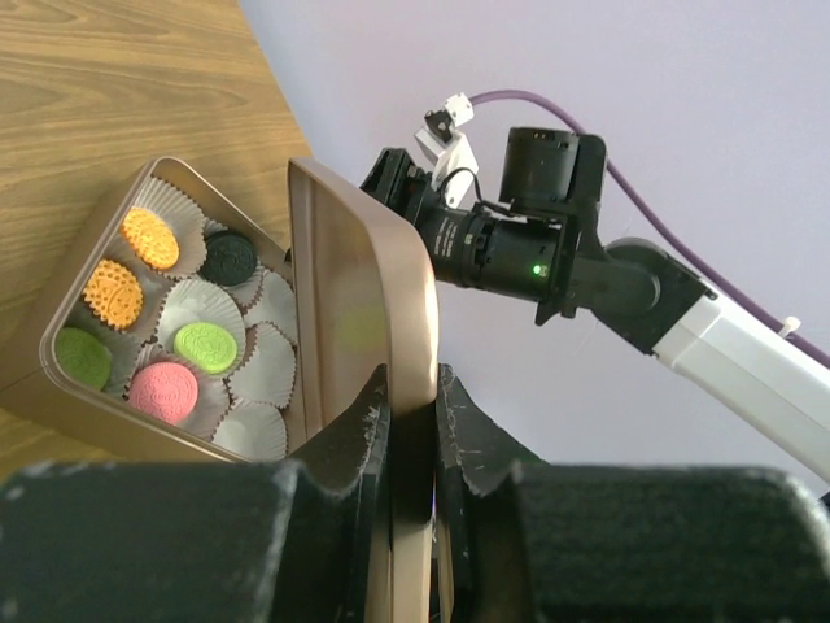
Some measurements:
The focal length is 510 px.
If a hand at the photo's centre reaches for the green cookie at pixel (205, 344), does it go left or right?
left
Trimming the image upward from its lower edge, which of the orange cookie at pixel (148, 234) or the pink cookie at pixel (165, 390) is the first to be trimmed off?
the pink cookie
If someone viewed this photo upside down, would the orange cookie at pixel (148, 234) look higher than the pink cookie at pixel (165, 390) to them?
no
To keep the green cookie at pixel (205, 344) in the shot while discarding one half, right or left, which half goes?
right
